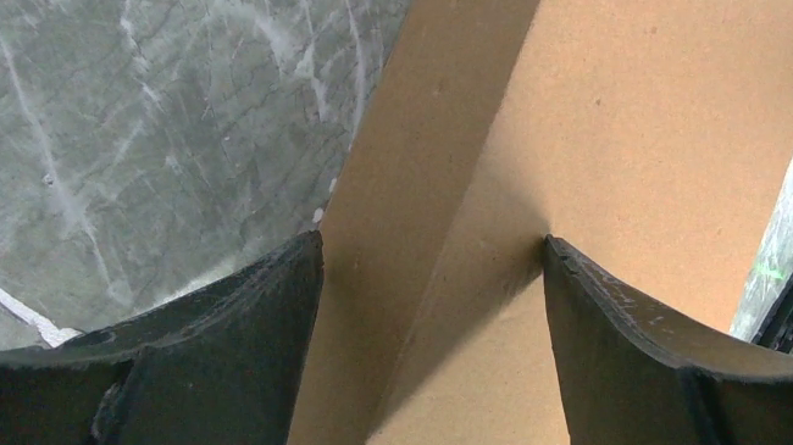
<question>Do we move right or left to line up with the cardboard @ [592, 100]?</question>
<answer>right</answer>
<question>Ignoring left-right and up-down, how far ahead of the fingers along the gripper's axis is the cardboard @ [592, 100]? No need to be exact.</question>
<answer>approximately 3 cm</answer>
